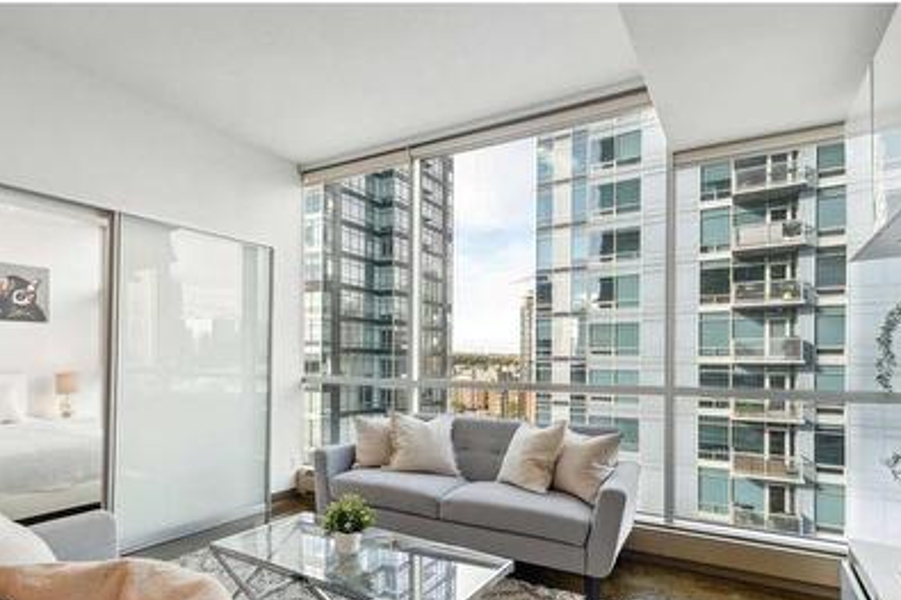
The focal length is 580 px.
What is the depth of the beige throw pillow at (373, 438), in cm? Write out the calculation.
Edges: (373, 416), (373, 467)
Actual size ≈ 33.8 cm
Size in the image = 467 - 416 = 51 px
Distance = focal length · actual size / size in the image = 580 · 33.8 / 51 = 384.4 cm
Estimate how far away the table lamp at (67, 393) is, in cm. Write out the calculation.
Edges: (66, 370), (68, 417)
Actual size ≈ 37.0 cm
Size in the image = √((68 - 66)² + (417 - 370)²) = 47 px
Distance = focal length · actual size / size in the image = 580 · 37.0 / 47 = 456.6 cm
